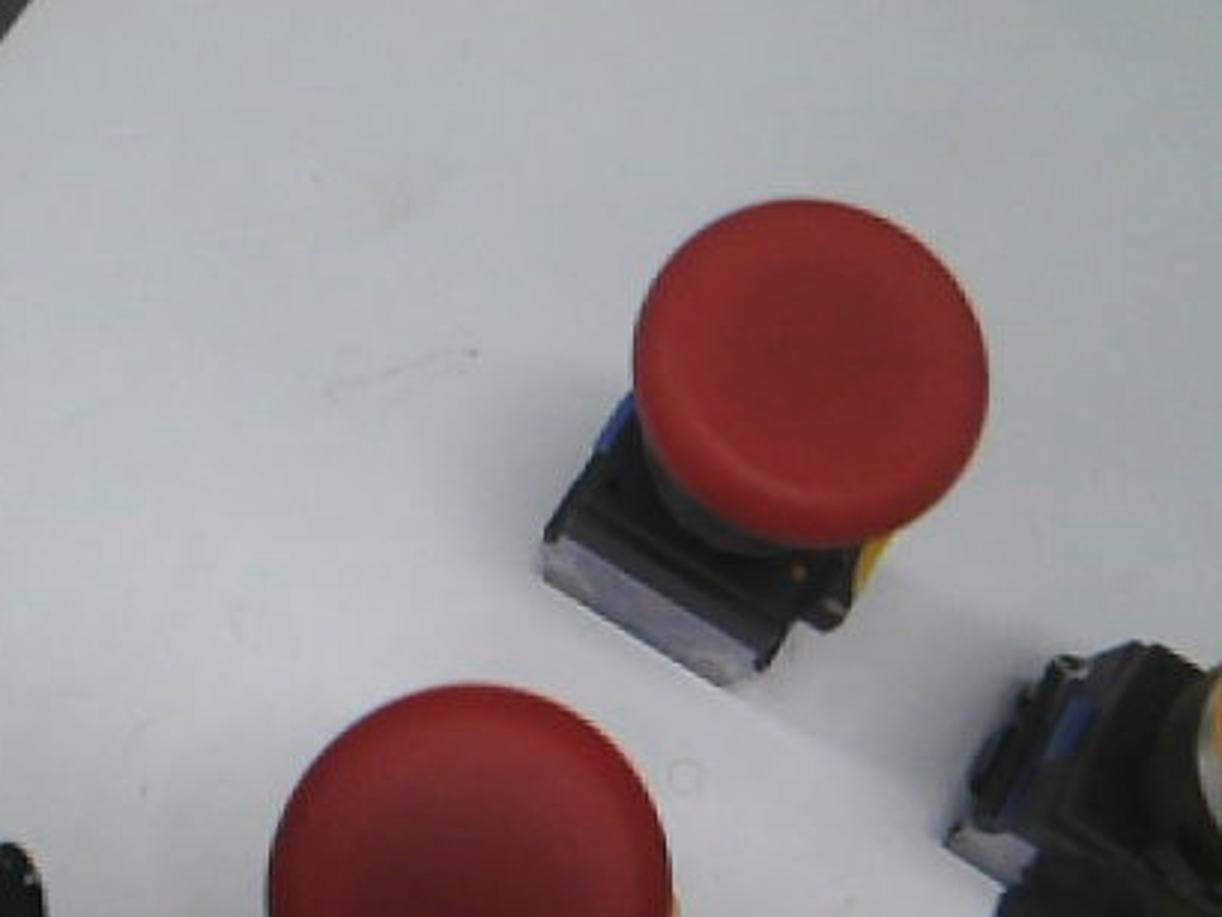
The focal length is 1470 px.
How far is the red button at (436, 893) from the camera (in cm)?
14.0
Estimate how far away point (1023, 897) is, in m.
0.116
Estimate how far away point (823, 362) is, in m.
0.156
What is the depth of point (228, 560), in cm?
22.0
